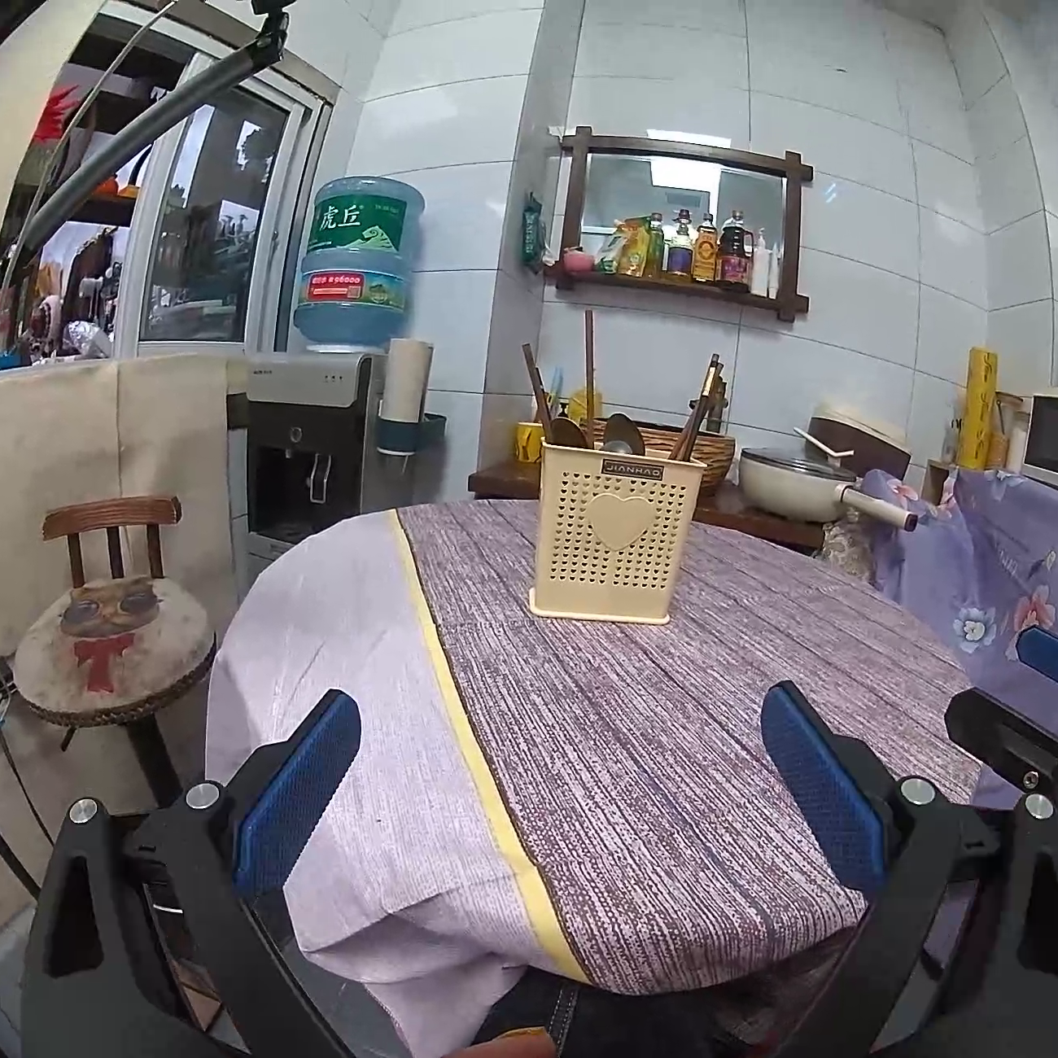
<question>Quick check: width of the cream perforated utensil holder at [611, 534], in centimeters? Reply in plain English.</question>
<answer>The cream perforated utensil holder at [611, 534] is roughly 12.7 centimeters across.</answer>
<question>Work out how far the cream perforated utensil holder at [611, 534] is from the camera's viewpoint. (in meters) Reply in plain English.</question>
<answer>From where the picture was taken, the cream perforated utensil holder at [611, 534] is about 0.423 meters away.</answer>
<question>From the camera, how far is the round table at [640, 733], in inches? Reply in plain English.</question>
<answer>The distance from the camera to the round table at [640, 733] is 11.7 inches.</answer>
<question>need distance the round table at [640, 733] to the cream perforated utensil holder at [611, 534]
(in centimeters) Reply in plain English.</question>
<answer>The distance of the round table at [640, 733] from the cream perforated utensil holder at [611, 534] is about 18.0 centimeters.</answer>
